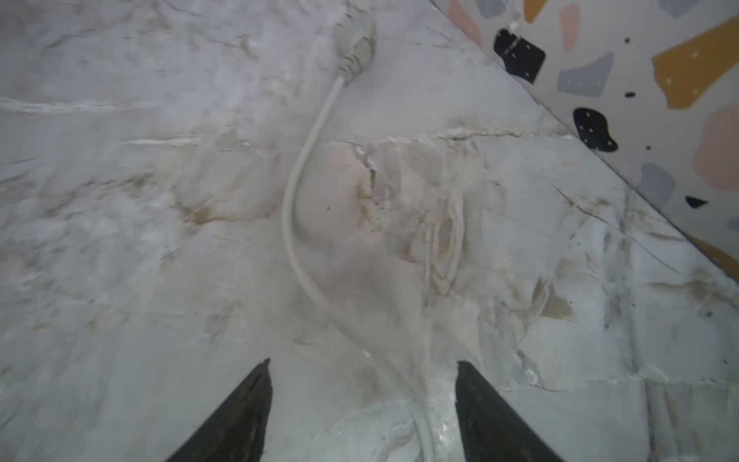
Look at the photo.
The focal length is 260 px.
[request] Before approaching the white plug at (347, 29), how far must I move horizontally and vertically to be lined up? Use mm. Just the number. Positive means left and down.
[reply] (17, -134)
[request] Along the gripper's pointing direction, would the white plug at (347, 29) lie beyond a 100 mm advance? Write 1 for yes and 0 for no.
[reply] 1
